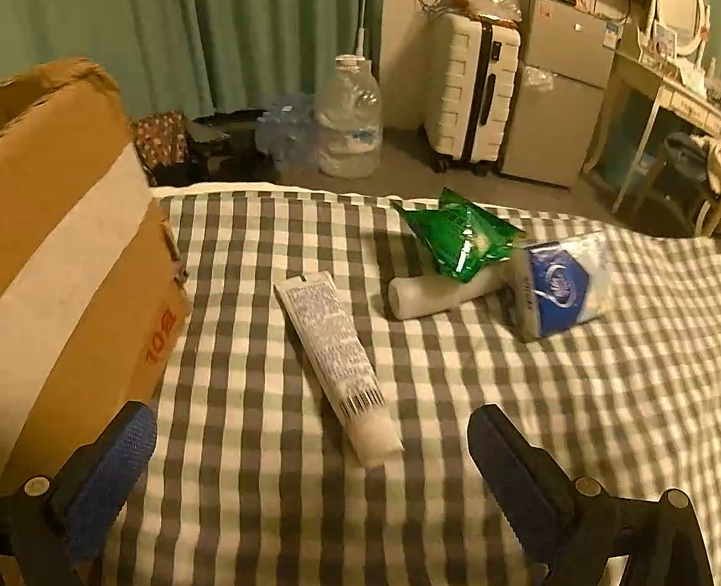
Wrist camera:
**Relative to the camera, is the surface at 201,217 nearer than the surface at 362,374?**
Nope

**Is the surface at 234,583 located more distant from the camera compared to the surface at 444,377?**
Nope

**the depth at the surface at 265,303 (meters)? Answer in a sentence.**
I'd estimate 0.219 metres.

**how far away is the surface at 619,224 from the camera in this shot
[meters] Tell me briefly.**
Around 1.380 metres.

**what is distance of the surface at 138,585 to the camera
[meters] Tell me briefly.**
Roughly 0.112 metres.

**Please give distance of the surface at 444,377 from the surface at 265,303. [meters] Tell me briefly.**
Estimated: 0.110 metres.

